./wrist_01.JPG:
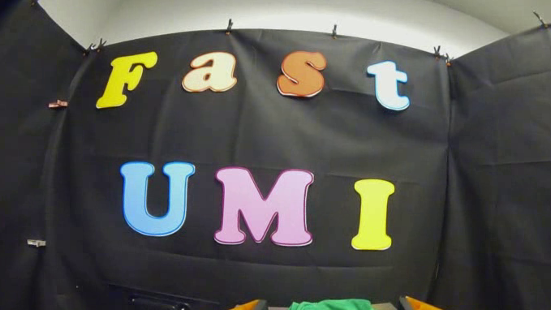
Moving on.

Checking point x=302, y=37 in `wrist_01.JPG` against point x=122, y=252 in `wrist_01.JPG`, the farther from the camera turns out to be point x=302, y=37 in `wrist_01.JPG`.
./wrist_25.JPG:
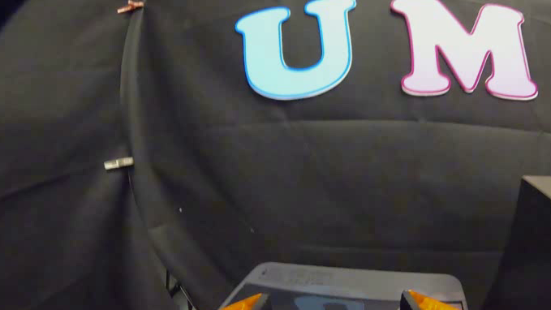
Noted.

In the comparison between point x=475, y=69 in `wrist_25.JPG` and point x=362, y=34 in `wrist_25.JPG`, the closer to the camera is point x=475, y=69 in `wrist_25.JPG`.
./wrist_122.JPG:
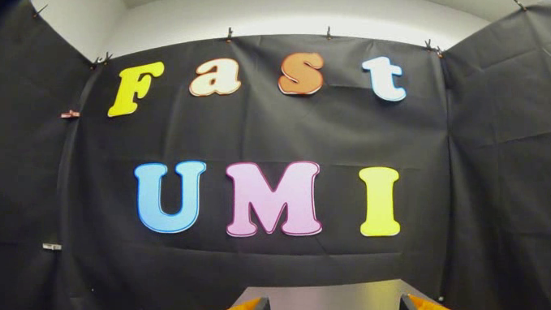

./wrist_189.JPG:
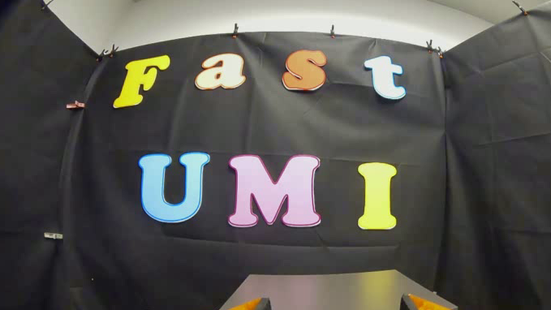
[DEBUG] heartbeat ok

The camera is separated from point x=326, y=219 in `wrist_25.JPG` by 0.677 m.
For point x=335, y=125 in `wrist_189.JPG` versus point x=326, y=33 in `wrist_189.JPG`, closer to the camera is point x=335, y=125 in `wrist_189.JPG`.
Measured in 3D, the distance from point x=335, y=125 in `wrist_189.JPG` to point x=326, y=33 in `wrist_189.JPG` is 0.611 m.
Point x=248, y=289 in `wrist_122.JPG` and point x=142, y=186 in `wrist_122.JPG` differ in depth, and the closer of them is point x=248, y=289 in `wrist_122.JPG`.
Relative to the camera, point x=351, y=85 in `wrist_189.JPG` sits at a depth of 1.122 m.
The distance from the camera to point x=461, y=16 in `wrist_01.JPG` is 1.393 m.
